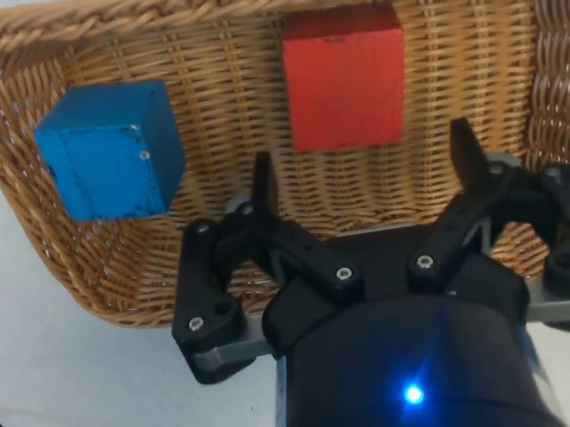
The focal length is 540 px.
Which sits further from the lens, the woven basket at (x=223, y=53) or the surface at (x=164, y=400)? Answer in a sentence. The surface at (x=164, y=400) lies farther out.
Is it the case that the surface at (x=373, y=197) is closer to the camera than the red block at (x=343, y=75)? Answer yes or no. no
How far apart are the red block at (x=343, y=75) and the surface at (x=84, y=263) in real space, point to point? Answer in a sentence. My estimate is 18.0cm.
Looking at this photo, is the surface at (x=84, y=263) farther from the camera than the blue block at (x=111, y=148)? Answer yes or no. yes
